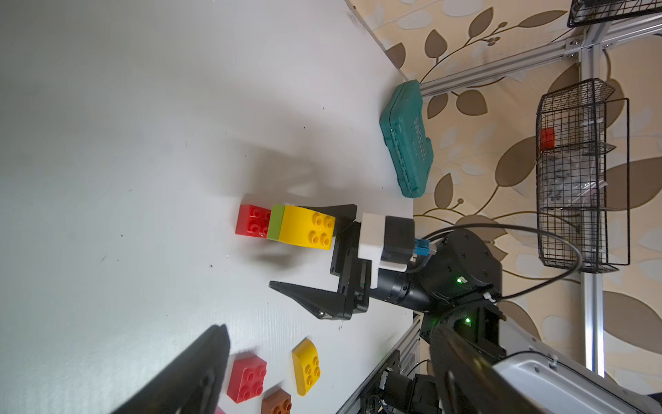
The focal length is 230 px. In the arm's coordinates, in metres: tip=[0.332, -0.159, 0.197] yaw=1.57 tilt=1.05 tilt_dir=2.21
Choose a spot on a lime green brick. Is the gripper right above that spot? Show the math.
Lime green brick: at (276, 221)
Going straight down, the gripper lands at: (159, 279)
Offset right in the image ~ 0.074 m
Offset up in the image ~ 0.047 m
Image right, in the arm's axes = (cos(yaw), sin(yaw)) = (cos(1.57), sin(1.57)) = (0.001, 1.000)
Image up, in the arm's axes = (-sin(yaw), cos(yaw)) = (-1.000, 0.001)
Move = offset right * image right + offset up * image up = 0.074 * (0.001, 1.000) + 0.047 * (-1.000, 0.001) = (-0.047, 0.074) m
New position = tip + move = (0.332, -0.159) + (-0.047, 0.074) = (0.285, -0.085) m
Length of the move = sqrt((-0.047)**2 + 0.074**2) = 0.088 m
Lined up (within 0.02 m)? 0.088 >= 0.02, so no
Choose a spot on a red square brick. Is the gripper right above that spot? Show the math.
Red square brick: at (252, 219)
Going straight down, the gripper lands at: (159, 279)
Offset right in the image ~ 0.079 m
Offset up in the image ~ 0.050 m
Image right, in the arm's axes = (cos(yaw), sin(yaw)) = (cos(1.57), sin(1.57)) = (0.001, 1.000)
Image up, in the arm's axes = (-sin(yaw), cos(yaw)) = (-1.000, 0.001)
Move = offset right * image right + offset up * image up = 0.079 * (0.001, 1.000) + 0.050 * (-1.000, 0.001) = (-0.050, 0.079) m
New position = tip + move = (0.332, -0.159) + (-0.050, 0.079) = (0.282, -0.080) m
Length of the move = sqrt((-0.050)**2 + 0.079**2) = 0.093 m
Lined up (within 0.02 m)? 0.093 >= 0.02, so no
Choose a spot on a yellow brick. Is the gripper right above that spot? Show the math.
Yellow brick: at (307, 230)
Going straight down, the gripper lands at: (159, 279)
Offset right in the image ~ 0.086 m
Offset up in the image ~ 0.039 m
Image right, in the arm's axes = (cos(yaw), sin(yaw)) = (cos(1.57), sin(1.57)) = (0.001, 1.000)
Image up, in the arm's axes = (-sin(yaw), cos(yaw)) = (-1.000, 0.001)
Move = offset right * image right + offset up * image up = 0.086 * (0.001, 1.000) + 0.039 * (-1.000, 0.001) = (-0.039, 0.086) m
New position = tip + move = (0.332, -0.159) + (-0.039, 0.086) = (0.293, -0.073) m
Length of the move = sqrt((-0.039)**2 + 0.086**2) = 0.094 m
Lined up (within 0.02 m)? 0.094 >= 0.02, so no
